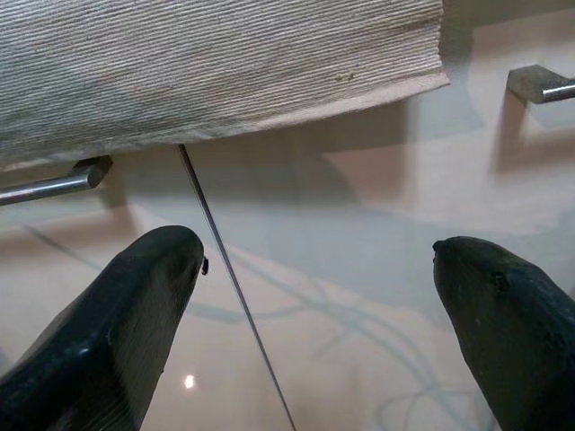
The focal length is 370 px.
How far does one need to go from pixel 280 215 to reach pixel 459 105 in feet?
0.407

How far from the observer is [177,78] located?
0.509 ft

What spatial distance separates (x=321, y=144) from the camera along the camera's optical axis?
0.686 ft

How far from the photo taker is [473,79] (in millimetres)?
189

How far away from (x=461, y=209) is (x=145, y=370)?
22.8 centimetres

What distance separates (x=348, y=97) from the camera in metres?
0.161

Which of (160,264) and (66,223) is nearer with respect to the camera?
(160,264)

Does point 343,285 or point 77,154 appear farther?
point 343,285

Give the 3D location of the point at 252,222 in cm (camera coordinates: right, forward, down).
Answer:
(-2.2, 24.6, 0.7)

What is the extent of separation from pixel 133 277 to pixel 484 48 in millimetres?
192

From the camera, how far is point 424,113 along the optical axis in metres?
0.200

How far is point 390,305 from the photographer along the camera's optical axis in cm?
30.5

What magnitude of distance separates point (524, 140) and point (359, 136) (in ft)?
0.320

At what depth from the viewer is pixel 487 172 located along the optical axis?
226mm

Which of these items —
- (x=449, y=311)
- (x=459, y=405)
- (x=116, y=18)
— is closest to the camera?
(x=449, y=311)

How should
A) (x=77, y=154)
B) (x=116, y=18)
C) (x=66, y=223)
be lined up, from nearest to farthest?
(x=116, y=18) → (x=77, y=154) → (x=66, y=223)

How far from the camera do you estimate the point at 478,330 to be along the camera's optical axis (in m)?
0.080

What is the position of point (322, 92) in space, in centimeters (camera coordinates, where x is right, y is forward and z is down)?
(1.6, 15.9, -5.2)

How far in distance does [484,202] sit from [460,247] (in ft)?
0.580

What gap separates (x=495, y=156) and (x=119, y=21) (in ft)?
0.690

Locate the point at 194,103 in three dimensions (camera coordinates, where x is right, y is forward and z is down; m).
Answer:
(-0.041, 0.162, -0.048)

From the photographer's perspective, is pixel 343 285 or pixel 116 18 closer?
pixel 116 18

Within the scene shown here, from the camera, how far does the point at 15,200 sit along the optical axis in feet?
0.643
